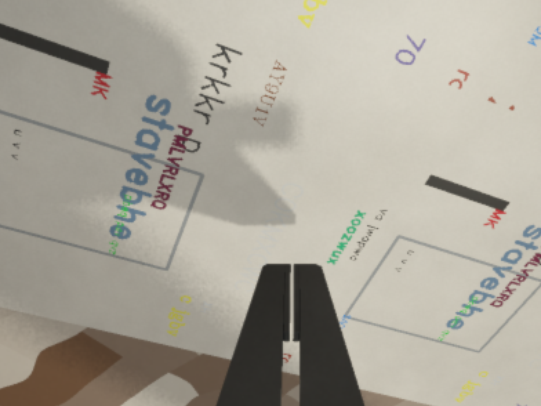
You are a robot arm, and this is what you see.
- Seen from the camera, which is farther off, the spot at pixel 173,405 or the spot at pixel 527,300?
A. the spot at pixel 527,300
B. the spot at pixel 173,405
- B. the spot at pixel 173,405
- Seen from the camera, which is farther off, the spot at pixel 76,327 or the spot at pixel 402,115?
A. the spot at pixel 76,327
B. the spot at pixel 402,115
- A. the spot at pixel 76,327
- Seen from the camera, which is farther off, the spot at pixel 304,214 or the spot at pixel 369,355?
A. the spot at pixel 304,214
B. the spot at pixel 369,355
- B. the spot at pixel 369,355
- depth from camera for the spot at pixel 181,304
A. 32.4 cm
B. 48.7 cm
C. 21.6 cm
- C. 21.6 cm
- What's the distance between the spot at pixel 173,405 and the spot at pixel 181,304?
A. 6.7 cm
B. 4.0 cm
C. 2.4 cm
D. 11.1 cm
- A. 6.7 cm
